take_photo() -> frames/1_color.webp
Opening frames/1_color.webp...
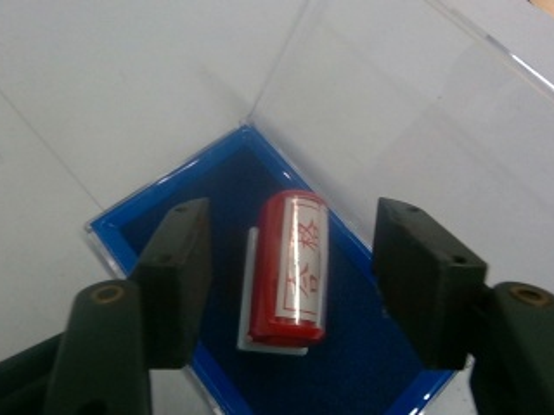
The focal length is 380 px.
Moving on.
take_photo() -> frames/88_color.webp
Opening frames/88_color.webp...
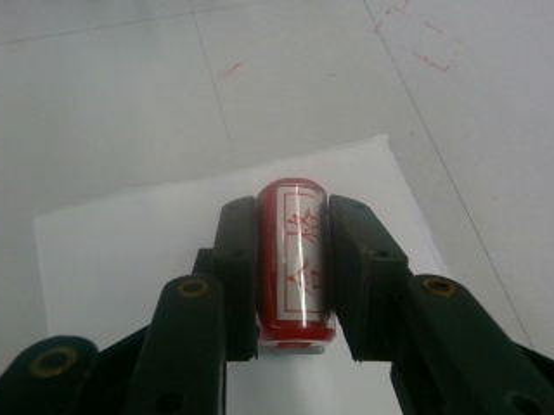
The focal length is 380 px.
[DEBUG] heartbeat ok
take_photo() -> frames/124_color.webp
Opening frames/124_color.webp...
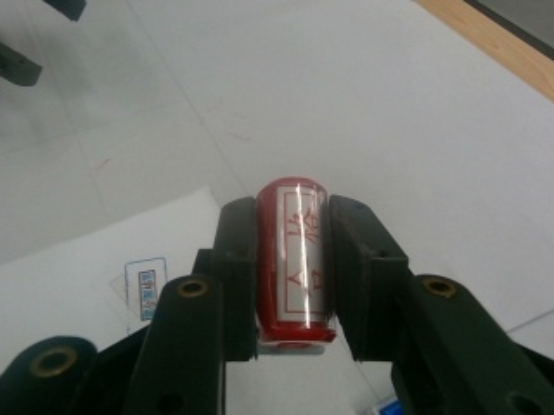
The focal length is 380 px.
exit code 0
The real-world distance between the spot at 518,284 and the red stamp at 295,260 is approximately 0.22 meters.
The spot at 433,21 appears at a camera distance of 0.41 meters.
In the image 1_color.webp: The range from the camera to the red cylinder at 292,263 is 0.12 meters.
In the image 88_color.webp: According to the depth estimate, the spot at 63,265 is 0.14 meters from the camera.
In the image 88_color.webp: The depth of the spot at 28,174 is 0.15 meters.
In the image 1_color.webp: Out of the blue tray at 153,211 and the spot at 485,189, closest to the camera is the blue tray at 153,211.
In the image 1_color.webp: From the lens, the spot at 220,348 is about 0.14 meters away.
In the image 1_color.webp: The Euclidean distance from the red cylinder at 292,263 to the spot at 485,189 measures 0.13 meters.
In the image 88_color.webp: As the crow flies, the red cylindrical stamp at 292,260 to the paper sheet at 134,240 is 0.08 meters.
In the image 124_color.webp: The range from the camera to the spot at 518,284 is 0.25 meters.
